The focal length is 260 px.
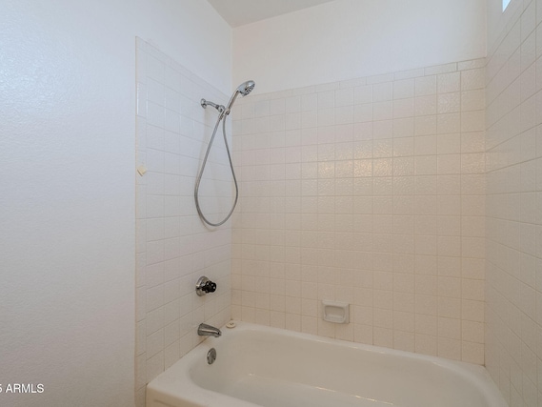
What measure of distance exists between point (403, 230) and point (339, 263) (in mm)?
407

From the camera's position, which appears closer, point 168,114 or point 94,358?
point 94,358

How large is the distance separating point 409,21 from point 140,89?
1.44m

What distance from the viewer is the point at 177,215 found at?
1.36 meters

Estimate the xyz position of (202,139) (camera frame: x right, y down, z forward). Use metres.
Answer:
(-0.40, -0.37, 1.56)

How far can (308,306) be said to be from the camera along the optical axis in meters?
1.64

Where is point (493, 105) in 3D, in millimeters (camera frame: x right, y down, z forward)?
(1024, -450, 1173)

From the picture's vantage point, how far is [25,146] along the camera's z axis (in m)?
0.79

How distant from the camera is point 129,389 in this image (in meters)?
1.10

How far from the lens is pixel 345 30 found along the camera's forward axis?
1555 millimetres

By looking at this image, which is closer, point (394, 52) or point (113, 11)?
point (113, 11)

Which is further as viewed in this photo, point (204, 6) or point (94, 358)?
point (204, 6)

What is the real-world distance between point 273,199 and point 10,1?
52.4 inches

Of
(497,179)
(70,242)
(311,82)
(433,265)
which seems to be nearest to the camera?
(70,242)

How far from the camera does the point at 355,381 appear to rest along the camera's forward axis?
1474mm

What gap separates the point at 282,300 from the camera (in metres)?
1.70

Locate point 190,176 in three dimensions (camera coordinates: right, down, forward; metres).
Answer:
(-0.43, -0.15, 1.46)

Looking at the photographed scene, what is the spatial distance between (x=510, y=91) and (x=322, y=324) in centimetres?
147

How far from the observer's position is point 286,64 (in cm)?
170

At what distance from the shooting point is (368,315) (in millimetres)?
1504

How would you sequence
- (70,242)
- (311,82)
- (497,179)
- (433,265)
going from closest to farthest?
1. (70,242)
2. (497,179)
3. (433,265)
4. (311,82)

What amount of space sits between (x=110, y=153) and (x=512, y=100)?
156 cm

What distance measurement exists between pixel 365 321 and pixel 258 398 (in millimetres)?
752
